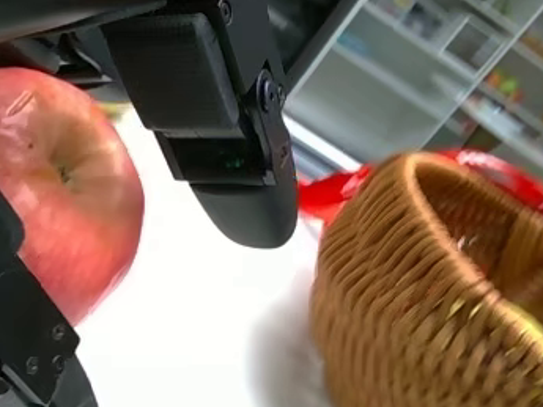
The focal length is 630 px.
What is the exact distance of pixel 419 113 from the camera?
3653 millimetres

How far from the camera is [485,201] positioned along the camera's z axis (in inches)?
12.10

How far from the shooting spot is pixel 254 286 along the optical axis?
286 mm

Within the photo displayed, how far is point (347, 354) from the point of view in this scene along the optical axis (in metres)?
0.213

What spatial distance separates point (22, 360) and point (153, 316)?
136mm

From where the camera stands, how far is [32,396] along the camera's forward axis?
100mm

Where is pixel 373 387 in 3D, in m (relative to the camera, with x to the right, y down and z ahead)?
(0.031, 0.057, 0.204)

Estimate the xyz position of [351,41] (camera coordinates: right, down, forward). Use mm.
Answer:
(432, -891, 3417)

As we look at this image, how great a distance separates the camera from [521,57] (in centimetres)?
353.8

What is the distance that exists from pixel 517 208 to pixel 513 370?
15.1cm

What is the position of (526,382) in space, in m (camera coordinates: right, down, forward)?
(0.065, 0.045, 0.172)

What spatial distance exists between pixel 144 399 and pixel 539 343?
4.53 inches

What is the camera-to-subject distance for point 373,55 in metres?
3.466

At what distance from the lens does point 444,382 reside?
7.18 inches

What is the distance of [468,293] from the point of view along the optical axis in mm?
182

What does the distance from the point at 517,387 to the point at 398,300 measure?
3.8 centimetres
